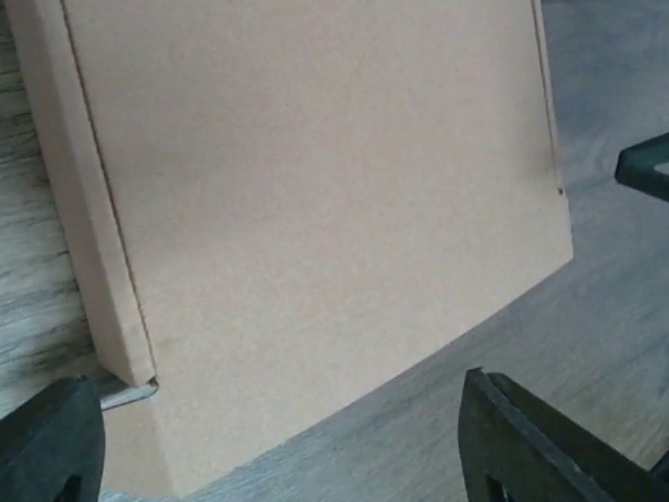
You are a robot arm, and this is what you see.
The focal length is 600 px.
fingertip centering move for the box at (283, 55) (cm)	right: 0.1 / up: 3.5
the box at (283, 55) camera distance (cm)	17.1
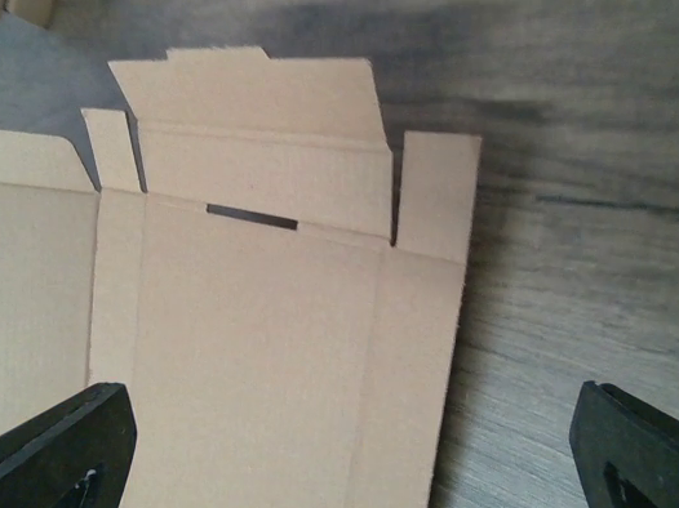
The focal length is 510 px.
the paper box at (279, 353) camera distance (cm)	21.5
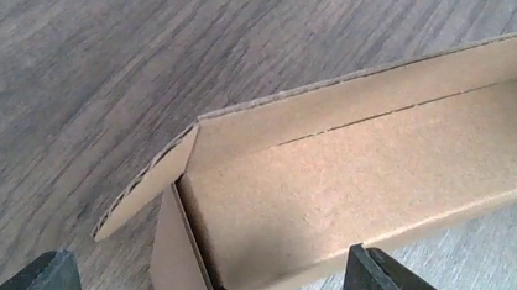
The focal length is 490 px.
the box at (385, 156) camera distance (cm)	12.0
